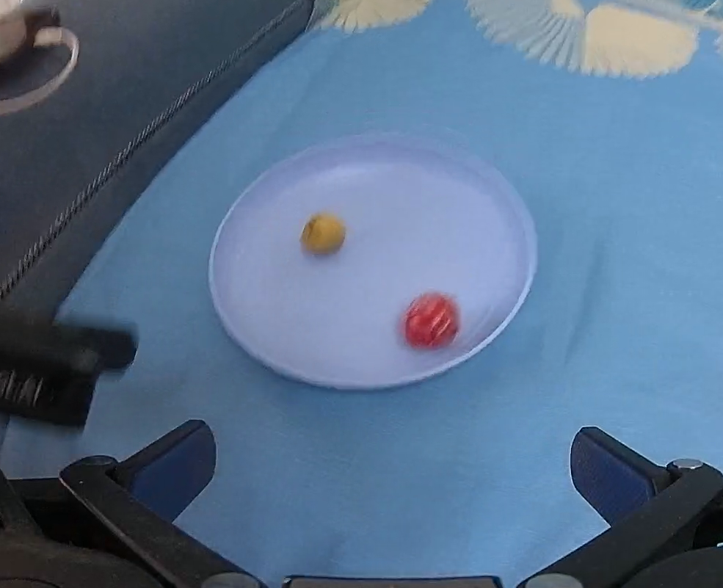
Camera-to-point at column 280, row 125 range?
45.9 centimeters
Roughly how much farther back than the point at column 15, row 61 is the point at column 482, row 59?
20.8 centimeters
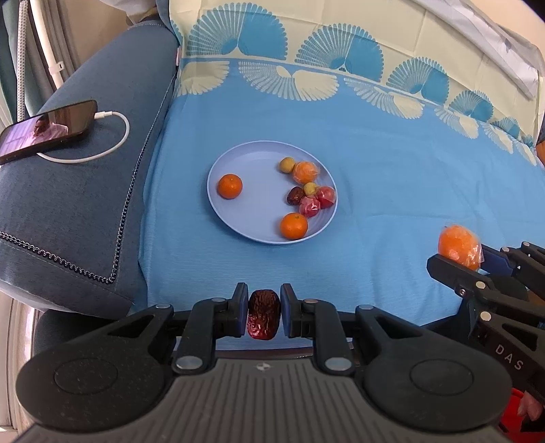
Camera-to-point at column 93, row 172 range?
23.6 centimeters
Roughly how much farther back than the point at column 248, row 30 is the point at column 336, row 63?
8.8 centimeters
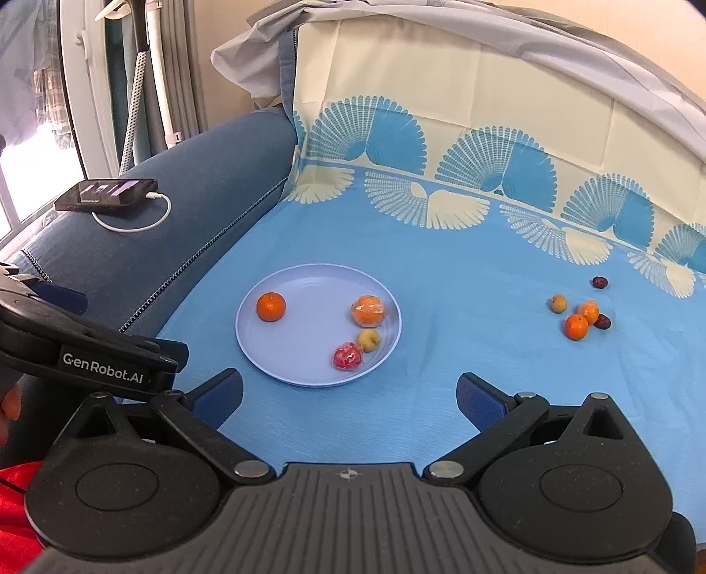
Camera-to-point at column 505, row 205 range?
64.6 centimeters
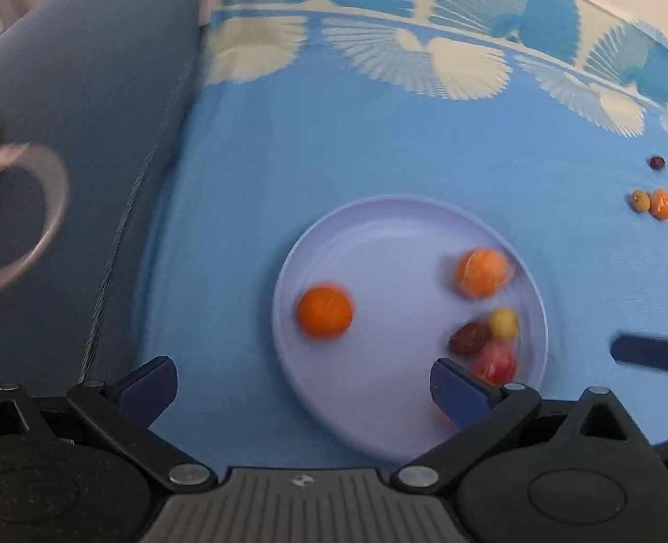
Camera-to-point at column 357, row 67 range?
44.8 centimeters
